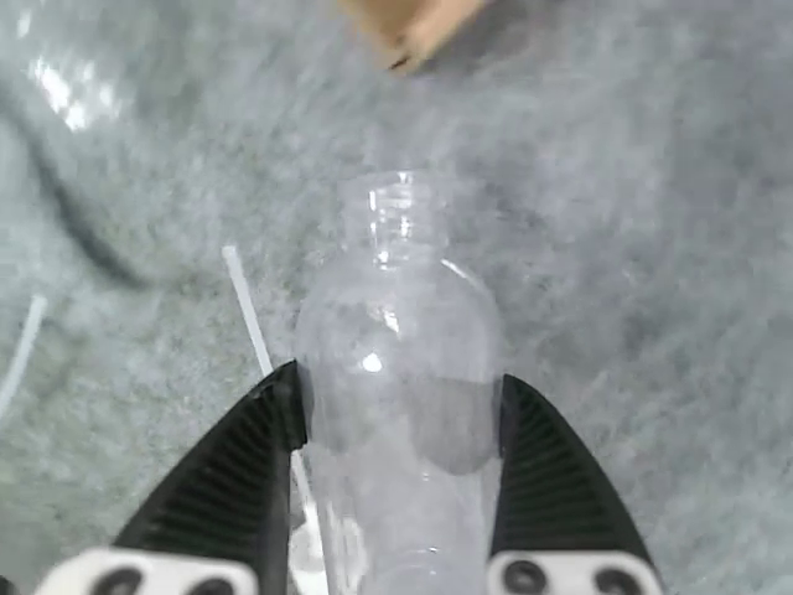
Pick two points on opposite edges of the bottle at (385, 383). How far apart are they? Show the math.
Real size ≈ 4.7 cm
Endpoints: (301, 383), (499, 383)
Apparent size = 499 - 301 = 198 px
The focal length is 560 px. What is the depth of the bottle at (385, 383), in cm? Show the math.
Distance from the camera = focal length * real size / apparent size = 560 * 4.7 / 198 = 13.3 cm
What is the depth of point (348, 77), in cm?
14.7
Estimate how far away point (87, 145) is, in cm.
14.7
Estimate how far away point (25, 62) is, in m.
0.139
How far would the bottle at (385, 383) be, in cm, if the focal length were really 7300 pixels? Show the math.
Distance from the camera = focal length * real size / apparent size = 7300 * 4.7 / 198 = 173.3 cm
